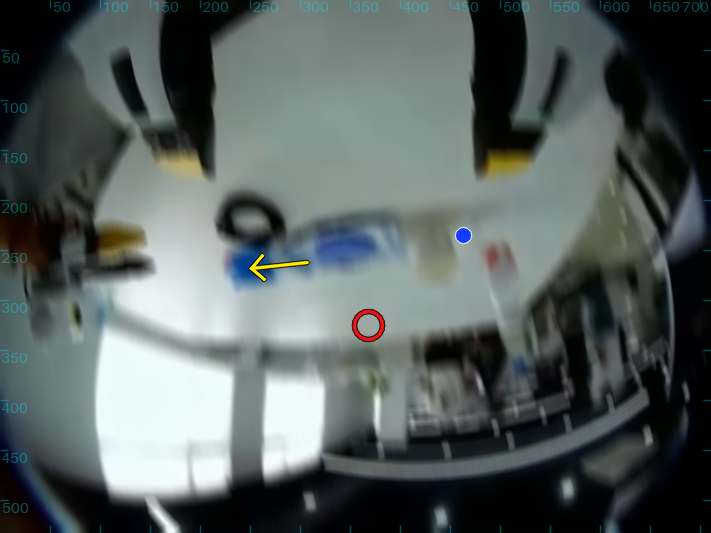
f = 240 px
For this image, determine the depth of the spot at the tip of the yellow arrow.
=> 45.9 cm
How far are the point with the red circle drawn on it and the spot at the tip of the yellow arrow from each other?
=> 55.2 cm
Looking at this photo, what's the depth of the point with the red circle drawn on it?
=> 88.5 cm
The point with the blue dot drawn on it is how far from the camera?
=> 36.8 cm
